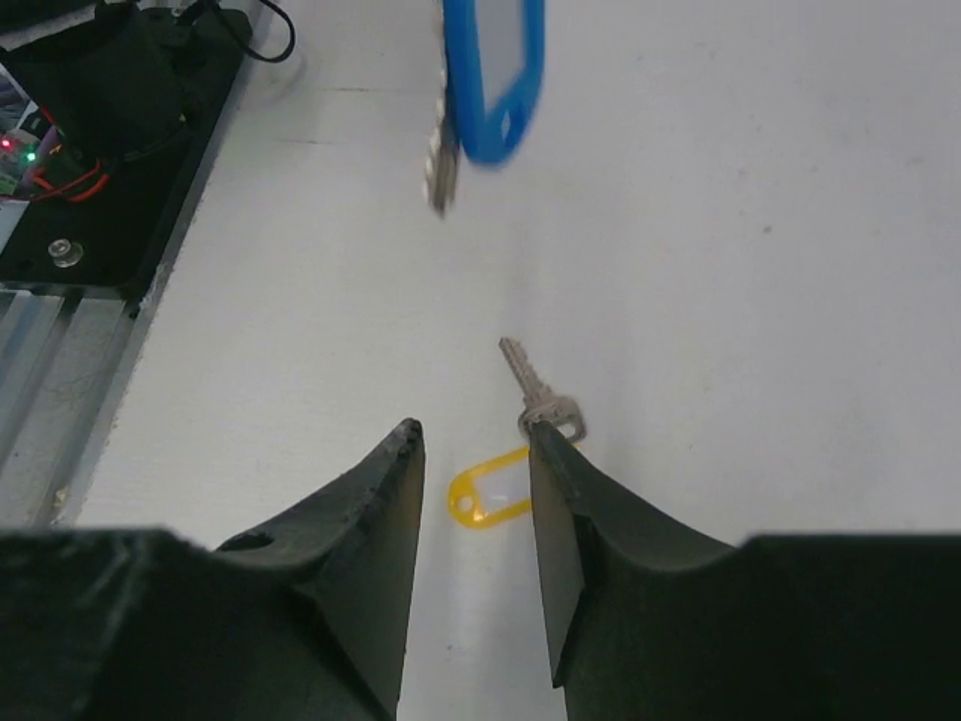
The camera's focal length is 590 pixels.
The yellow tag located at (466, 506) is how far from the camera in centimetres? 21.4 centimeters.
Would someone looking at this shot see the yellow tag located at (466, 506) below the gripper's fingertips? Yes.
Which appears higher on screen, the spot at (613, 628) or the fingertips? The fingertips.
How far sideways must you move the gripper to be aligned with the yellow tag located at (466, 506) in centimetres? 0.5 centimeters left.
